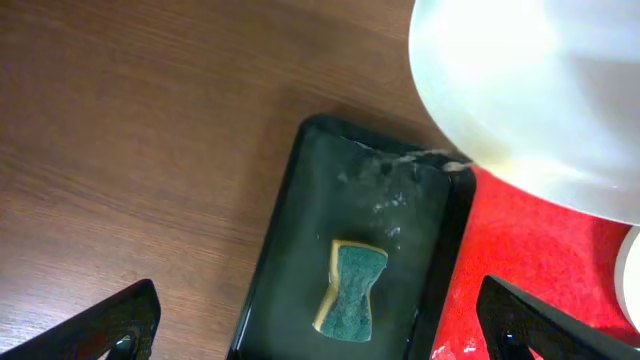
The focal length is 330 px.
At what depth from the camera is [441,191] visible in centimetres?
36.0

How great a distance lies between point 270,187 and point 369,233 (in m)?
0.116

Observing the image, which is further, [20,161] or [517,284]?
[517,284]

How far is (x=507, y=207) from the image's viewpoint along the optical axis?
1.215 feet

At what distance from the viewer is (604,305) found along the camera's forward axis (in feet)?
1.237

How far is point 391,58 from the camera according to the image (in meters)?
0.369

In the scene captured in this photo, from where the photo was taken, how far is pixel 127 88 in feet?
1.089

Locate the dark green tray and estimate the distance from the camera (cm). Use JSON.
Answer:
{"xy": [300, 220], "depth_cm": 34.0}

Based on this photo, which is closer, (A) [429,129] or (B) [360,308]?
(B) [360,308]

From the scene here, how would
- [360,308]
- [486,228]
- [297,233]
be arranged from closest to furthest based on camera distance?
1. [360,308]
2. [297,233]
3. [486,228]

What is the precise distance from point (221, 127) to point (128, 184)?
0.357ft

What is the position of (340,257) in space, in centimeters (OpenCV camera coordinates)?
(1.9, 7.4, 31.5)

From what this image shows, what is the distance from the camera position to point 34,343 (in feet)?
0.199

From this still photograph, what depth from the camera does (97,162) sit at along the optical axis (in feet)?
1.061

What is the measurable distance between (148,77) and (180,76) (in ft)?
0.105

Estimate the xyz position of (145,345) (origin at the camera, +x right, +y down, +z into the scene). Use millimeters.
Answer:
(-48, 45, 88)

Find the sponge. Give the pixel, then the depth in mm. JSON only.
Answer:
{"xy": [350, 290], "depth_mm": 315}

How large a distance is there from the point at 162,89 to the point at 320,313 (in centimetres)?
28.0

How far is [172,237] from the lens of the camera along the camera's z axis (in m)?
0.327
